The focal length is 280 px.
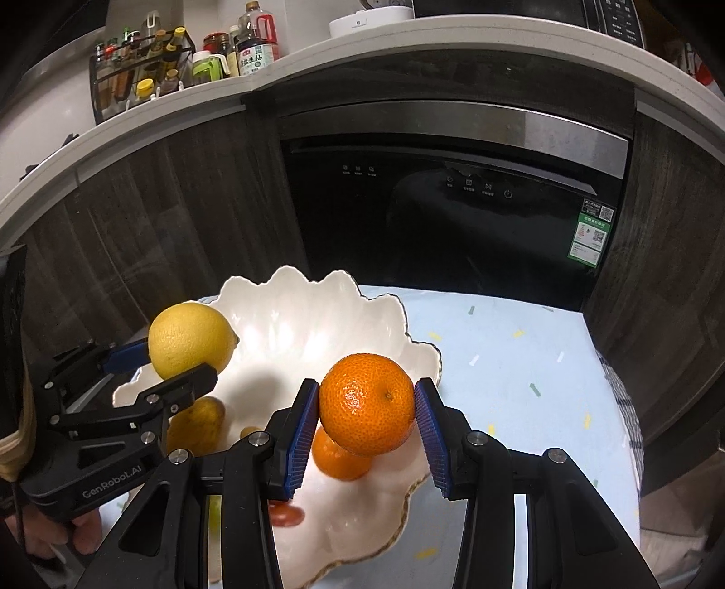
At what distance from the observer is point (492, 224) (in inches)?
13.32

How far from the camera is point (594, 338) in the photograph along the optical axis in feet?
1.04

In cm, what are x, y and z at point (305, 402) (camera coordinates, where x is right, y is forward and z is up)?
(-2.3, 9.9, -3.4)

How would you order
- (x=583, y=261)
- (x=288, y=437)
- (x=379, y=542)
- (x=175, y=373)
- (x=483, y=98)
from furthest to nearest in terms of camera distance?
(x=583, y=261) → (x=483, y=98) → (x=175, y=373) → (x=379, y=542) → (x=288, y=437)

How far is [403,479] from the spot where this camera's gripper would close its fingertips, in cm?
6.7

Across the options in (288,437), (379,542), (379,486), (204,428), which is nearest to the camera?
(288,437)

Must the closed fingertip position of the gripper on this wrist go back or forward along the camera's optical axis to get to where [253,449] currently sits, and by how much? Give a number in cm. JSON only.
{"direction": "back", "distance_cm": 5.9}

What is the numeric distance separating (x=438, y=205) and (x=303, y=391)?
1.151 ft

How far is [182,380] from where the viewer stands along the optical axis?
12.2cm

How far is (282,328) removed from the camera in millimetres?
272

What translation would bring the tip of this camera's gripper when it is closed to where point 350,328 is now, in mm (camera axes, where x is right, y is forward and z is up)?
(-16, 122, 22)

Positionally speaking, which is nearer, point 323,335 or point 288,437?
point 288,437

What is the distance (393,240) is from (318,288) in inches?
9.75

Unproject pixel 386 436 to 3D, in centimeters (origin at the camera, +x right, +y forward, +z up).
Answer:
(0.8, 10.0, -4.8)

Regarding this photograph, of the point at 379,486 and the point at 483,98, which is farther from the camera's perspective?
the point at 483,98

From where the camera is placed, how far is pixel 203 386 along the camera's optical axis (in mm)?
137

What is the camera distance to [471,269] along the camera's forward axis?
40.8 cm

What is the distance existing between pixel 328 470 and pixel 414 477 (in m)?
0.06

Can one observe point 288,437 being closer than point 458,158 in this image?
Yes

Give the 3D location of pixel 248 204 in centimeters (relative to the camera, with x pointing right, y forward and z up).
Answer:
(-24.9, 52.5, 22.8)

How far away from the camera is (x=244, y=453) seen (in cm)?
6.8

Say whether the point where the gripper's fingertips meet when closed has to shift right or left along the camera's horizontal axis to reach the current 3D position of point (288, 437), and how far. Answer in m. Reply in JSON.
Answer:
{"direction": "left", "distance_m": 0.025}

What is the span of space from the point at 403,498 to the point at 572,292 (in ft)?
1.14

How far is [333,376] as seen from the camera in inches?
4.53

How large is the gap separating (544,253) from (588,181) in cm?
11.9

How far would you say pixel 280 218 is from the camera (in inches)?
23.76

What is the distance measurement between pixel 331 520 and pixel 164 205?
52.3cm
